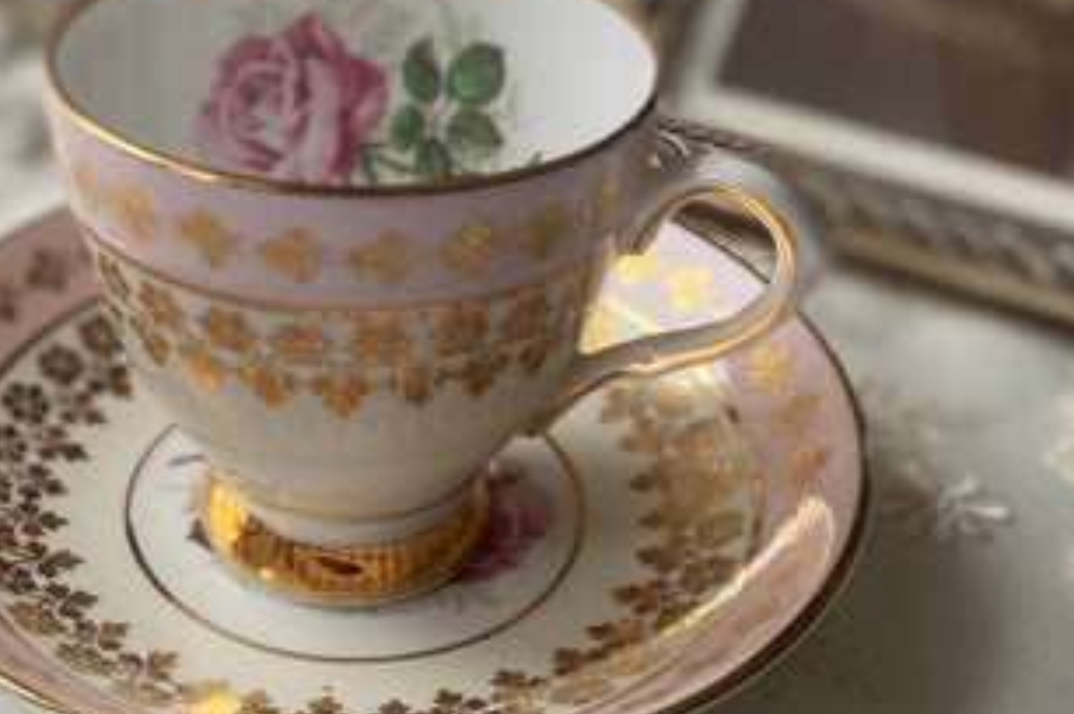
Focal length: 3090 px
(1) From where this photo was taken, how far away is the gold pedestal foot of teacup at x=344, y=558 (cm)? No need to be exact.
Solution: 42cm.
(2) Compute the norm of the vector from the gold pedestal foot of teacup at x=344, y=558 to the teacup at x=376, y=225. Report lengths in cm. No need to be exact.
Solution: 6cm.
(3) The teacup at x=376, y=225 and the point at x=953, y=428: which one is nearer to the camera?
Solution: The teacup at x=376, y=225.
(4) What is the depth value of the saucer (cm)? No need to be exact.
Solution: 40cm.
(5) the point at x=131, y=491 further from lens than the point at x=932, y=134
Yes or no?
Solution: No.
